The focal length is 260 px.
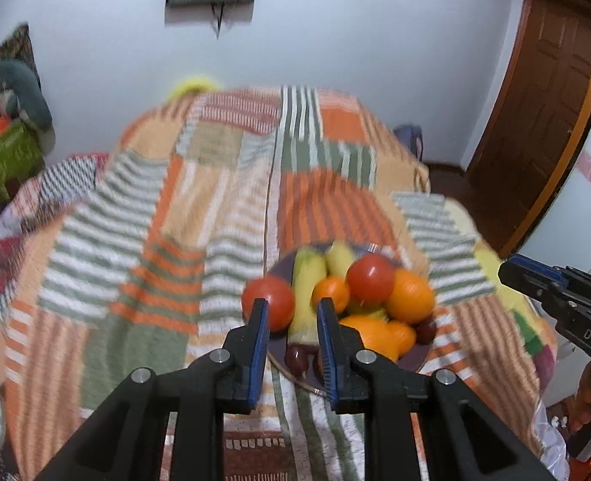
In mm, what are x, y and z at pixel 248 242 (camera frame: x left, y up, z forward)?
(57, -2, 317)

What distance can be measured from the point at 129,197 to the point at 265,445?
35.7cm

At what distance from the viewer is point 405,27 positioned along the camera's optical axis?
1.021m

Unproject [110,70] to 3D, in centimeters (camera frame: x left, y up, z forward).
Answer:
(89.3, 81.4, 82.8)

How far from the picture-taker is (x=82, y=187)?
55.8 cm

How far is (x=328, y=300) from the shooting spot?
117 millimetres

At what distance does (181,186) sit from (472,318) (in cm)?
46.0

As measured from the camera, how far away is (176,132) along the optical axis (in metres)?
0.431

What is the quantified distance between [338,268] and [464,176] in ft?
7.442

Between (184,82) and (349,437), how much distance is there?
1.395 m

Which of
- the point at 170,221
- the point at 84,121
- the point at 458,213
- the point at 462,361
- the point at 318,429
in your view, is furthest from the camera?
the point at 84,121

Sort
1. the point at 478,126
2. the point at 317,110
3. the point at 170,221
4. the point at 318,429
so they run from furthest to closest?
the point at 478,126, the point at 317,110, the point at 170,221, the point at 318,429

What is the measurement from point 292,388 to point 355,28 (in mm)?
1496

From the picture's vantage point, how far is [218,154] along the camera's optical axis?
1.460ft

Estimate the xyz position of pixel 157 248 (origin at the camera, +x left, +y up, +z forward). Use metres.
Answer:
(0.158, -0.009, 0.274)

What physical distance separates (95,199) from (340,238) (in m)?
0.344

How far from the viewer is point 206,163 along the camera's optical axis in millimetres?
428

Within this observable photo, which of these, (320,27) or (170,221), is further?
(320,27)

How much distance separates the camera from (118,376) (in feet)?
0.564

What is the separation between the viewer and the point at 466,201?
1.686m

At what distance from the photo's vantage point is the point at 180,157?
408mm

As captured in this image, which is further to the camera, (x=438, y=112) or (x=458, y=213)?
(x=438, y=112)

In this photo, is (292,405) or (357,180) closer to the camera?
(292,405)
